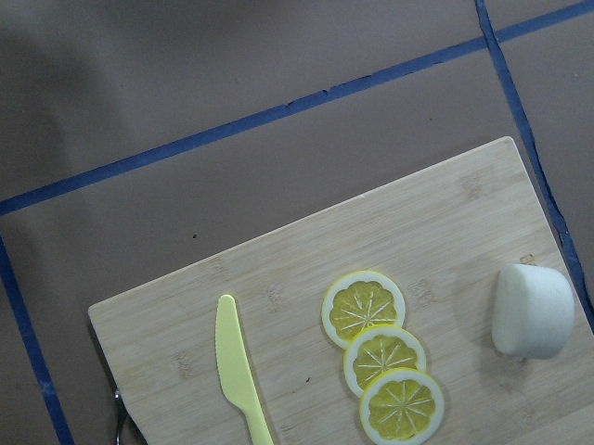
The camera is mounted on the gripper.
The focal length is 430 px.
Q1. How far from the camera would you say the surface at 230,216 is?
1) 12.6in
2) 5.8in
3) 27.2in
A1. 1

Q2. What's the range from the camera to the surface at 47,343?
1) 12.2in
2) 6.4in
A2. 1

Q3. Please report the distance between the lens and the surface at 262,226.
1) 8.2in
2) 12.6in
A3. 2

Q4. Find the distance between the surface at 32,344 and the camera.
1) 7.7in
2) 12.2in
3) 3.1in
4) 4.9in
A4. 2

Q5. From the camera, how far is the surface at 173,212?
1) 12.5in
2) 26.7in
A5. 1

